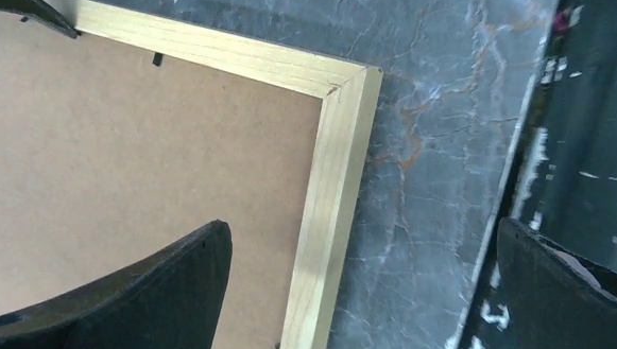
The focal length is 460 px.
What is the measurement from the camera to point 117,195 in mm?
262

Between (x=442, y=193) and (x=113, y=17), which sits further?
(x=113, y=17)

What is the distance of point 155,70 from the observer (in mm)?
232

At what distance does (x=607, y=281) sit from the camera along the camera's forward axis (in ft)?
0.282

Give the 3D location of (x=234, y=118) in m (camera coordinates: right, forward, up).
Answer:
(-0.032, 0.210, 0.025)

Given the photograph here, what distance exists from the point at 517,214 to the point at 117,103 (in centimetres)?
20.4

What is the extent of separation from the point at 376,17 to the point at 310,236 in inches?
3.93

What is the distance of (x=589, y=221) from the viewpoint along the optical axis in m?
0.161

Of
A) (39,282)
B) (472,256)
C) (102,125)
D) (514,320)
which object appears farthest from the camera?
(39,282)

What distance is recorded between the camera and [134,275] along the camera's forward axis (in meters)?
0.104

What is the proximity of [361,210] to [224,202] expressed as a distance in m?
0.064

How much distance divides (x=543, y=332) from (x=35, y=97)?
297 millimetres

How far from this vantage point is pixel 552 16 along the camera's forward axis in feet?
0.536

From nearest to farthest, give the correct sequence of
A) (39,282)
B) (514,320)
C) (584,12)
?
(514,320)
(584,12)
(39,282)

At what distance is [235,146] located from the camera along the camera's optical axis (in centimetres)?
21.3

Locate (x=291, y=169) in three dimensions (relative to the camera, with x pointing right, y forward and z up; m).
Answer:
(-0.007, 0.199, 0.002)

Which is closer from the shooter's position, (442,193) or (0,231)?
(442,193)

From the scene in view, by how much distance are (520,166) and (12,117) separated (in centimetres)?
29.8

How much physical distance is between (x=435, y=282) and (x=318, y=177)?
71mm

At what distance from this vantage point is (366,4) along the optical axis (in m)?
0.203

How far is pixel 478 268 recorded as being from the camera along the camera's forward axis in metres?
0.186

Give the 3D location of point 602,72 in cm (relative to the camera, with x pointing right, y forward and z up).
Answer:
(10.8, 15.5, 3.8)

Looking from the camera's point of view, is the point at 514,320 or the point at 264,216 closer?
the point at 514,320
